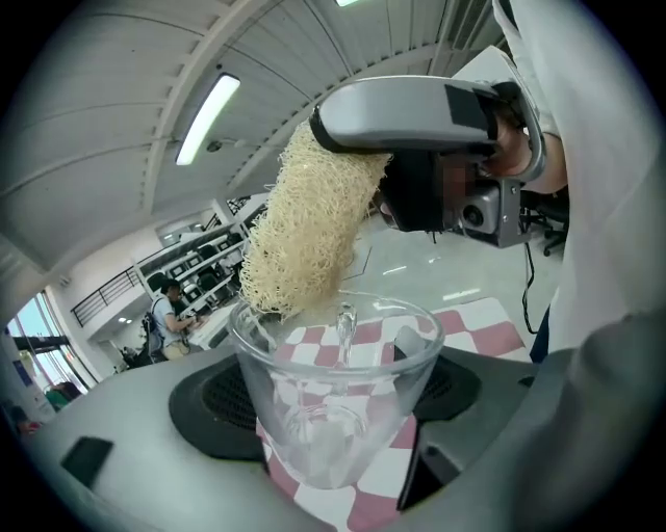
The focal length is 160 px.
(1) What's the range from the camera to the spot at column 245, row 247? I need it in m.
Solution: 3.091 m
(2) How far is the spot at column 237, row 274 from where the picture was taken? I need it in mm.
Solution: 2255 mm
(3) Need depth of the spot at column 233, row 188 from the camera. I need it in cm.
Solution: 296.8 cm
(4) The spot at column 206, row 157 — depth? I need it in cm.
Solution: 176.0 cm
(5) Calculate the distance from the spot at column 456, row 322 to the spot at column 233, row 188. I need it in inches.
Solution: 162.6 in
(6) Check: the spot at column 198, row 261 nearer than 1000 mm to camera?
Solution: no
